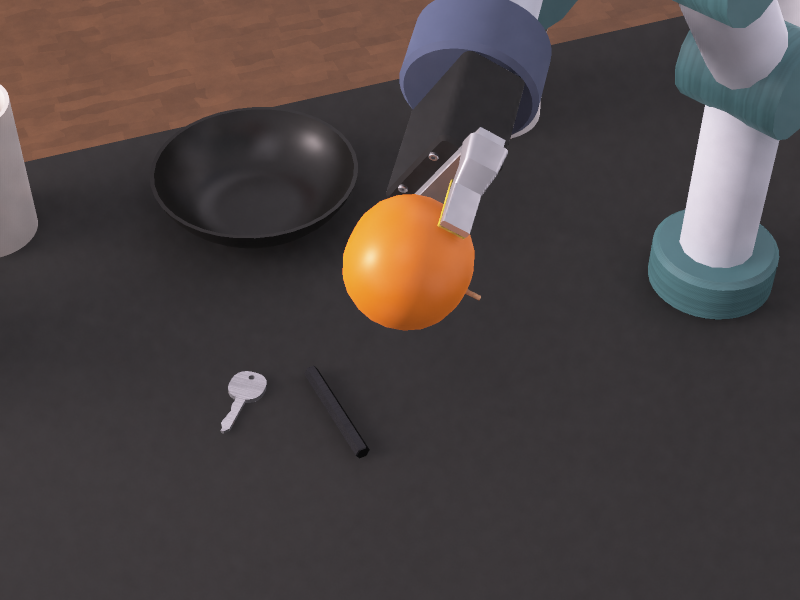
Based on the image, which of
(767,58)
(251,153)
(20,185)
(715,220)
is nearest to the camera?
(767,58)

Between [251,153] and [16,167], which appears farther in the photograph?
[251,153]

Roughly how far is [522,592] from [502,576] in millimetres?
15

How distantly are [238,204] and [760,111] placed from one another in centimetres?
39.5

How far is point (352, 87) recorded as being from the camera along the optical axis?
2.665m

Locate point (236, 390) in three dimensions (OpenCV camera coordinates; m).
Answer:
(-0.106, 0.059, 0.914)

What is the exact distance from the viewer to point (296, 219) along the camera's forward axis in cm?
103.4

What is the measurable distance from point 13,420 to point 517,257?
36.5 cm

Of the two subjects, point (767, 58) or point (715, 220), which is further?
point (715, 220)

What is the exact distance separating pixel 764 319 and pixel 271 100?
178.1 cm

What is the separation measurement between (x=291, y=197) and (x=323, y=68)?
5.574 feet

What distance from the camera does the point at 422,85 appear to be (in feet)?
2.421

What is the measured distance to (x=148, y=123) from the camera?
2.584 metres

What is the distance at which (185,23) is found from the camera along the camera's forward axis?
2.820m

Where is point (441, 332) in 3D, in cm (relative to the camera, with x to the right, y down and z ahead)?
(2.8, 2.2, 95.7)

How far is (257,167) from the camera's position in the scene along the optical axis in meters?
1.076

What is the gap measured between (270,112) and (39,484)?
1.159 ft

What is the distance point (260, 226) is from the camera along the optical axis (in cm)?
102.9

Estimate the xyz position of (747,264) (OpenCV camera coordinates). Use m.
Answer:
(0.235, -0.024, 0.955)

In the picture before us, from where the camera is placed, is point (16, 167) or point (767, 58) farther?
point (16, 167)

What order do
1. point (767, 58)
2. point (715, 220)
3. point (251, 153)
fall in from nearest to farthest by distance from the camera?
1. point (767, 58)
2. point (715, 220)
3. point (251, 153)

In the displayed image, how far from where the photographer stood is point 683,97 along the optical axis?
1150 millimetres

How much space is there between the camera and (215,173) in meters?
1.067
